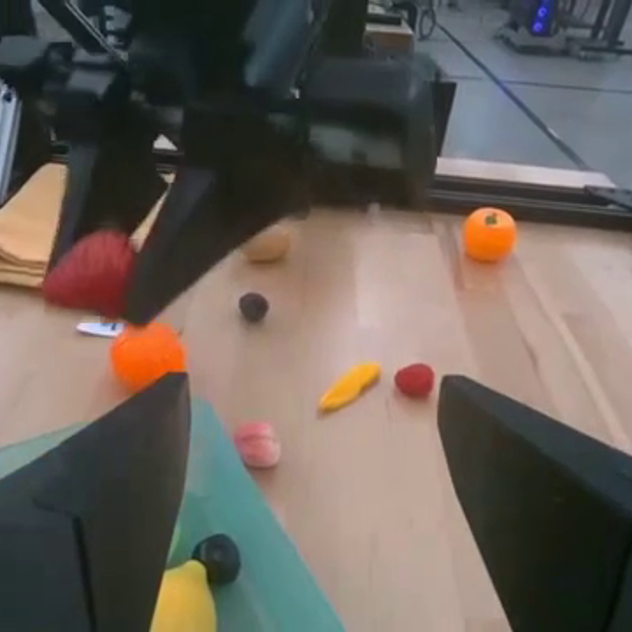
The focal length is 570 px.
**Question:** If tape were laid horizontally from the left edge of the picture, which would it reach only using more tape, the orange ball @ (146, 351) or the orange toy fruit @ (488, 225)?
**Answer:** the orange toy fruit

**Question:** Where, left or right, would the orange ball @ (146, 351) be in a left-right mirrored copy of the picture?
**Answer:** right

